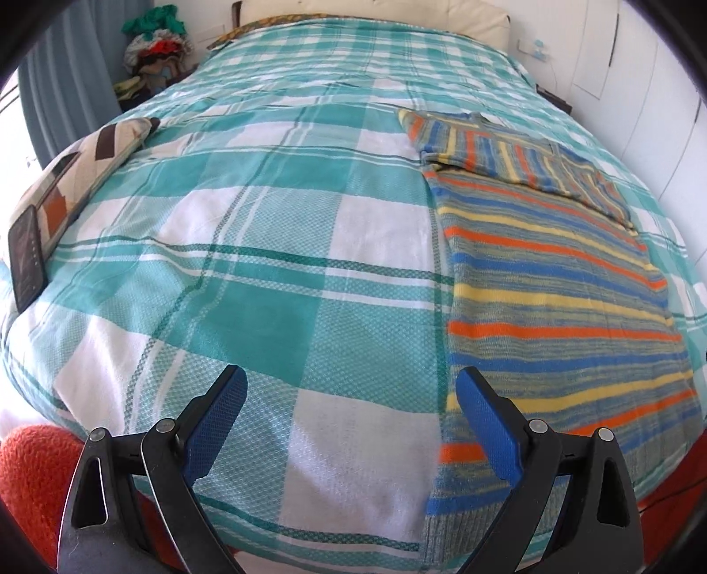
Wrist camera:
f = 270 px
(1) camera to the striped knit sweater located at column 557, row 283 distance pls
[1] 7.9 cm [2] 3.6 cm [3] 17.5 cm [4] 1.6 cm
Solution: 3
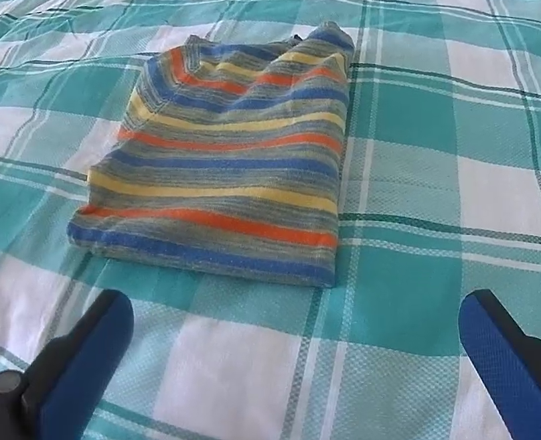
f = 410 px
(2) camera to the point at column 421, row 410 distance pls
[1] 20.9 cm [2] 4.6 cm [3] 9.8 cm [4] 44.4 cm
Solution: 1
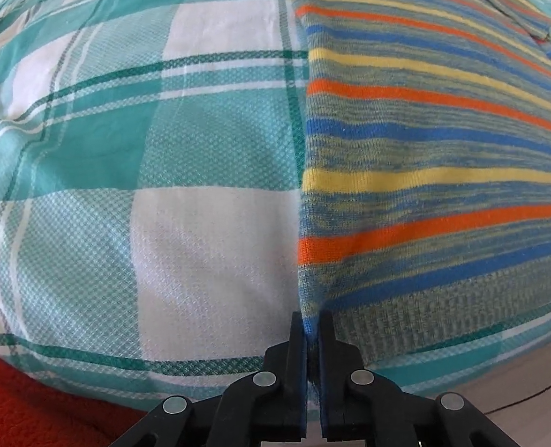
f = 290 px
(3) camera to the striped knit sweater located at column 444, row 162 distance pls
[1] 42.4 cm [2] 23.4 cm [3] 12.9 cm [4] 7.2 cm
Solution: 3
